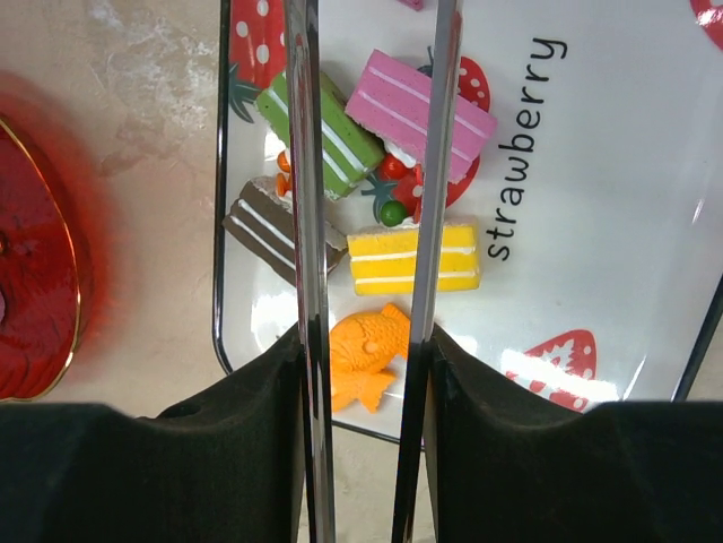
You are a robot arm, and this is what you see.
I need the approach-axis distance from the fingertips to the pink toy cake near <390, 98>.
Something like 11.0 cm.
Is the fingertip distance to the strawberry tray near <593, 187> shorter than 20 cm?
Yes
How far should the hand move laterally to line up with the pink toy cake near <390, 98>?
Roughly 1.1 cm right for the pink toy cake near <390, 98>.
